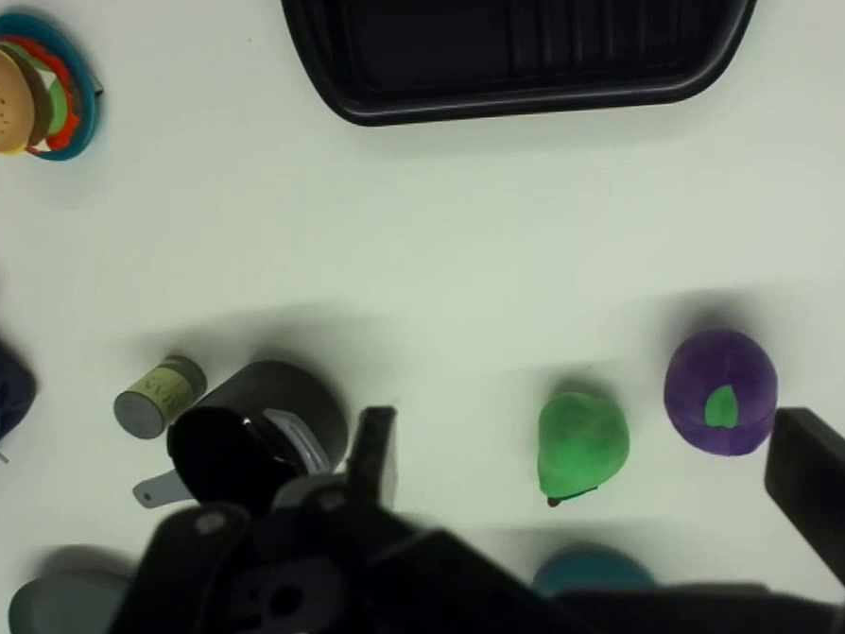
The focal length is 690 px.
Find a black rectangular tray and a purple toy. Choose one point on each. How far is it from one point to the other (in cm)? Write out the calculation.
Black rectangular tray: pixel (410, 59), depth ≈ 41.8 cm
Purple toy: pixel (721, 379), depth ≈ 39.4 cm
Offset across the image ≈ 26.1 cm
Depth offset = 41.8 − 39.4 = 2.4 cm
Straight-line distance = √(offset across the image² + depth offset²) = √(26.1² + 2.4²) = 26.2 cm
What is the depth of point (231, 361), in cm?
56.1
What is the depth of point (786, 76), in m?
0.374
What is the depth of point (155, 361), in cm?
58.1
